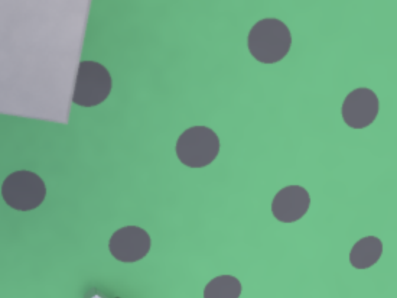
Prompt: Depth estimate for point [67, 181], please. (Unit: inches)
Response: 8.8 inches

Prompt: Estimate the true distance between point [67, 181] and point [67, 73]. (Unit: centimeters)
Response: 7.5 centimeters

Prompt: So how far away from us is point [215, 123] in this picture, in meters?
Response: 0.228 meters

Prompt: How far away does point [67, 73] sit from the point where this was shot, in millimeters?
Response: 157 millimeters

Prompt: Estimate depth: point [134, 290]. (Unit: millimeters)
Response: 247 millimeters

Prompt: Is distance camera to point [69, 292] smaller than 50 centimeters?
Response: Yes

